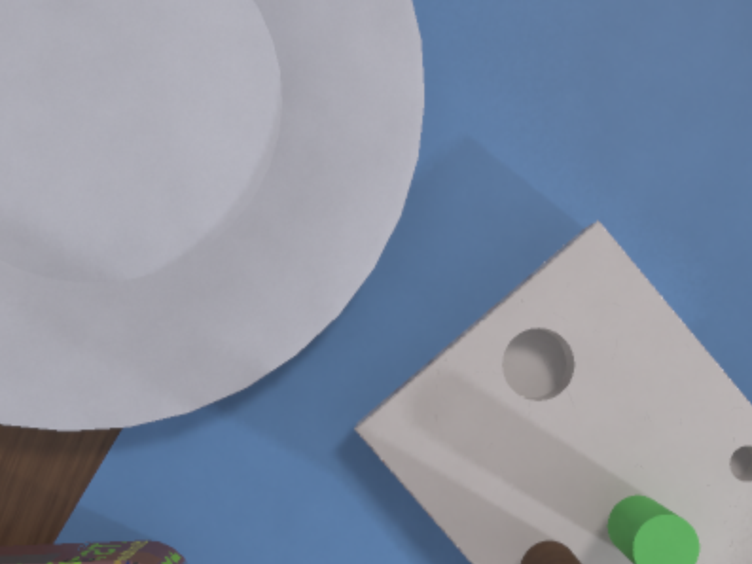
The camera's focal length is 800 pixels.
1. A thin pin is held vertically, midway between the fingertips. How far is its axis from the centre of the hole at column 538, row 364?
About 5 cm.
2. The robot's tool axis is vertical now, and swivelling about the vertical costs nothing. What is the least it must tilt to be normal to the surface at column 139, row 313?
About 23 degrees.
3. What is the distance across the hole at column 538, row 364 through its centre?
About 2 cm.
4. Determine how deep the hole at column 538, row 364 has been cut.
About 1 cm.
